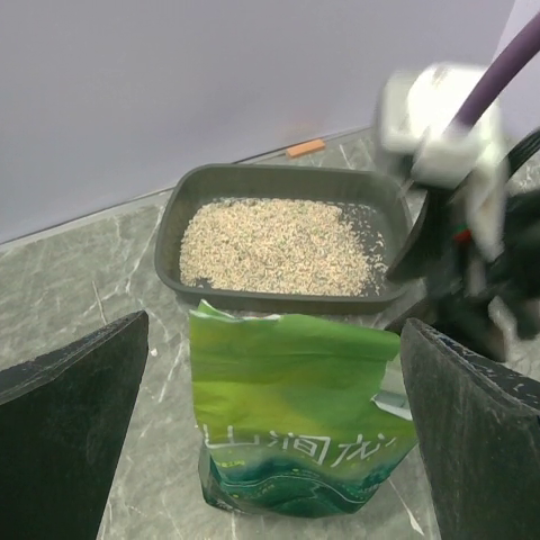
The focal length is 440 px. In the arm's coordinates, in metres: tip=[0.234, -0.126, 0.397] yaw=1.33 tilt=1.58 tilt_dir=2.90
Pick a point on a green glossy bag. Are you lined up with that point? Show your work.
Green glossy bag: at (298, 411)
Going straight down, the gripper lands at: (272, 533)
Offset right in the picture ≈ 0.015 m
Offset up in the picture ≈ 0.032 m
Picture right, in the arm's axes = (cos(yaw), sin(yaw)) = (cos(1.33), sin(1.33)) = (0.238, 0.971)
Picture up, in the arm's axes = (-sin(yaw), cos(yaw)) = (-0.971, 0.238)
Move = offset right × picture right + offset up × picture up = 0.015 × (0.238, 0.971) + 0.032 × (-0.971, 0.238) = (-0.028, 0.022) m
Goal = tip + move = (0.234, -0.126) + (-0.028, 0.022) = (0.206, -0.104) m
Distance to move = √((-0.028)² + 0.022²) = 0.036 m
Lined up (within 0.02 m)? 0.036 ≥ 0.02, so no
